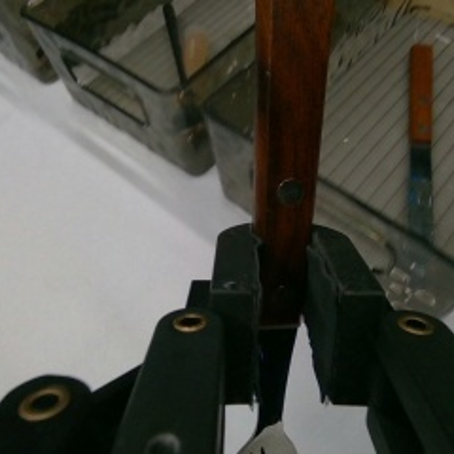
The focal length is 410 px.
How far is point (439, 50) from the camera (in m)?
0.32
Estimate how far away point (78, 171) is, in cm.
30.1
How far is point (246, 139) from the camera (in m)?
0.20
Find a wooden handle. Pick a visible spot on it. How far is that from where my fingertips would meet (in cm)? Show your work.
Where the fingertips would meet: pixel (270, 251), depth: about 11.2 cm
Wooden handle: pixel (292, 21), depth: about 7.2 cm
Forward = object depth - fingertip depth = 7.2 - 11.2 = -4.0 cm
Right of the fingertips: about 0.1 cm
Down from the fingertips: about -4.2 cm
Distance = sqrt(forward^2 + right^2 + down^2) = sqrt((-4.0)^2 + 0.1^2 + (-4.2)^2) = 5.8 cm
